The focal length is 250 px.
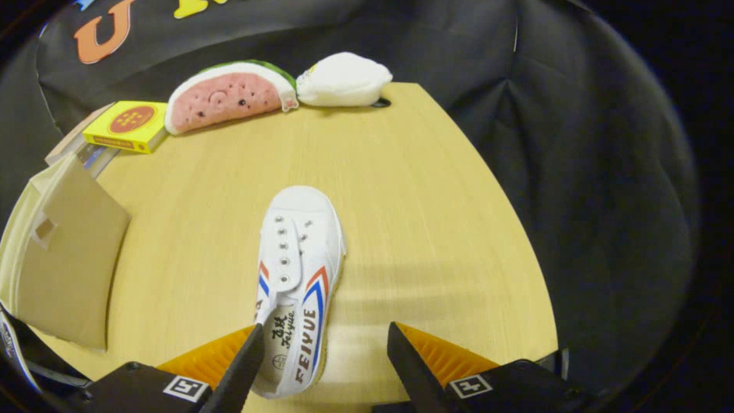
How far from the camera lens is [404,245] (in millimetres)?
261

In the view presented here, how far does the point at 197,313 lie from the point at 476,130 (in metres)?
0.96

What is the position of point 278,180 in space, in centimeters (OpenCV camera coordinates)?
(-12.2, -4.2, 33.2)

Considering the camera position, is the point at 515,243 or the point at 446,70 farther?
the point at 446,70

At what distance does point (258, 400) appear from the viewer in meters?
0.13

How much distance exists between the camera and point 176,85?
20.88 inches

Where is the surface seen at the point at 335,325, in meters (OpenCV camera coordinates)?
(-0.024, 0.121, 0.197)

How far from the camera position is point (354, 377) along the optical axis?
162 millimetres

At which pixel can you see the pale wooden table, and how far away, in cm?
[432,229], 27.6 cm

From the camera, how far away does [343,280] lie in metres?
0.23

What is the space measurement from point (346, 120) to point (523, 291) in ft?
1.41

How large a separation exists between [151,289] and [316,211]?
9.35 inches

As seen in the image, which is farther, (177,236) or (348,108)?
(348,108)

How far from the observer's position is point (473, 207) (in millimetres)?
301

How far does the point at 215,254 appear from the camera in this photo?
24.4cm

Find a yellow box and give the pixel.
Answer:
(126, 125)

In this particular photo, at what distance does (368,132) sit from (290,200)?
0.24m

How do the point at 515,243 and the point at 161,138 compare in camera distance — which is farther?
the point at 161,138

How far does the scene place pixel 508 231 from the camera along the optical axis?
27.5 centimetres
